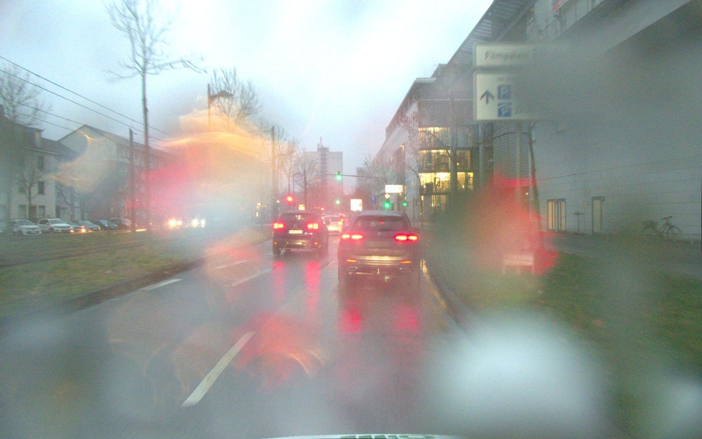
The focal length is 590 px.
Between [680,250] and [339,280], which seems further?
[680,250]

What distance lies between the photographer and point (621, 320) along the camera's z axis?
7.29 m

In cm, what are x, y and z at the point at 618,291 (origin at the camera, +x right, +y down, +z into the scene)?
(422, 116, 950)

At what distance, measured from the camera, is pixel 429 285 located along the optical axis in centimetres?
1224

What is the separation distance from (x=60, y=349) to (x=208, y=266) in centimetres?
1140

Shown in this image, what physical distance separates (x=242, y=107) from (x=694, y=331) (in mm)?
25565

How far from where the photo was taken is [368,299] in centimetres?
1224

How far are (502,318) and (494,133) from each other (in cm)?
1122

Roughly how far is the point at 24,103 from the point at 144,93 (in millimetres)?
16979

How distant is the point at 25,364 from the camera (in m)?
5.98

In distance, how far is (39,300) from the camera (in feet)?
30.3

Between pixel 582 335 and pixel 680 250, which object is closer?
pixel 582 335

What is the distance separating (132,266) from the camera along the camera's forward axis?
1556cm

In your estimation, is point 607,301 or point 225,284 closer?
point 607,301

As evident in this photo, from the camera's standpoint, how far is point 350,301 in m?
12.3

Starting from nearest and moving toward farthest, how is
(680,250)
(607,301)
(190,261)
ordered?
(607,301) → (190,261) → (680,250)

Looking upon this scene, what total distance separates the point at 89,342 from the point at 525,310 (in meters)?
5.63

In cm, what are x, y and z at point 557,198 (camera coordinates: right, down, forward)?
(1358, -112, 3999)

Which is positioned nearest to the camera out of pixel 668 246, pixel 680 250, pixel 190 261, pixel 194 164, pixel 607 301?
pixel 607 301

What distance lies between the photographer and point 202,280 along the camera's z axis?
549 inches

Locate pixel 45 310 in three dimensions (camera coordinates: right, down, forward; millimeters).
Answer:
(-4574, 1320, 8686)

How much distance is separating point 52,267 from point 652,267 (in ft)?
48.9

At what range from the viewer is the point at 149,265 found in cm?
1526
